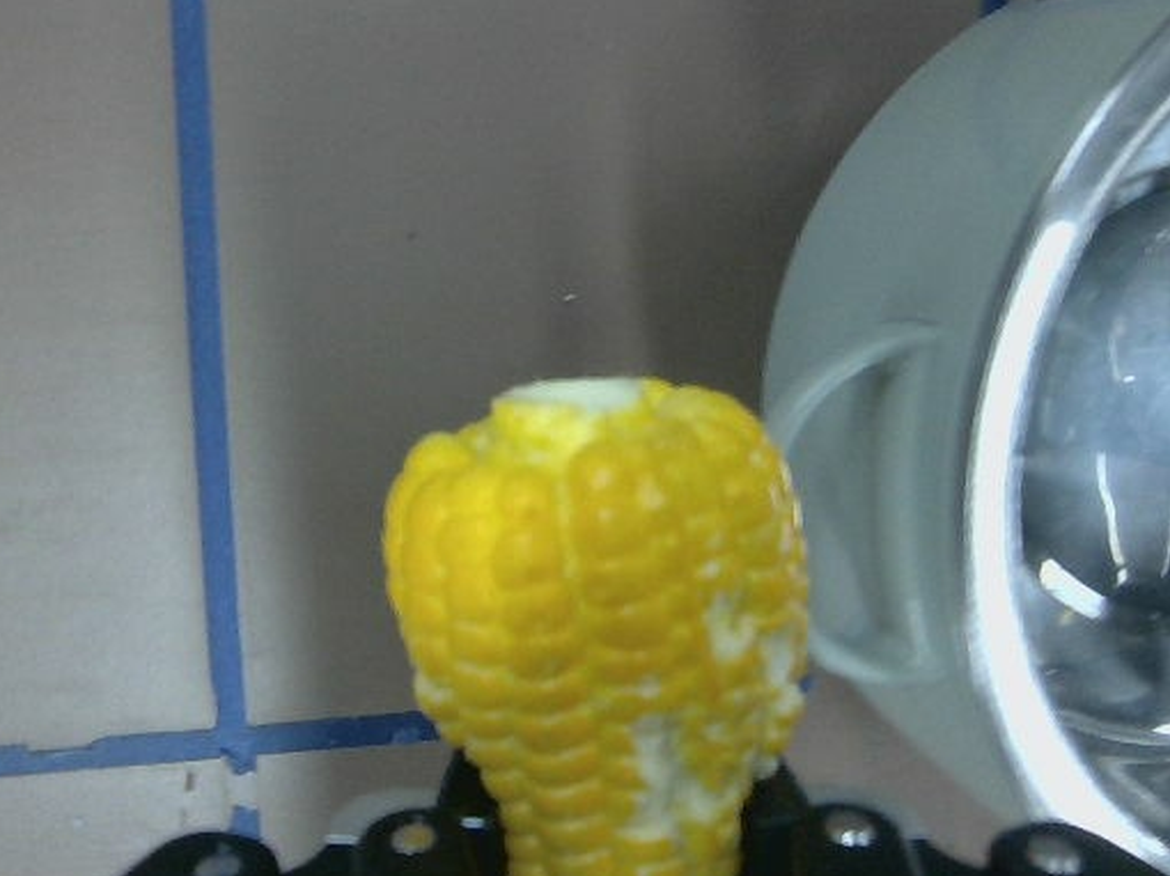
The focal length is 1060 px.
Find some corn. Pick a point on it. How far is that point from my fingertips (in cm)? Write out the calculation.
Where the fingertips would meet: pixel (602, 742), depth ≈ 16.0 cm
Corn: pixel (604, 608), depth ≈ 11.5 cm
Ahead = object depth − fingertip depth = 11.5 − 16.0 = -4.5 cm
Right of the fingertips ≈ -0.3 cm
Down from the fingertips ≈ -3.1 cm
Distance = √(ahead² + right² + down²) = √((-4.5)² + (-0.3)² + (-3.1)²) = 5.5 cm
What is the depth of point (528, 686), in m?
0.12
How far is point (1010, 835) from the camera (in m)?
0.11
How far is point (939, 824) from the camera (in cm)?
37.5
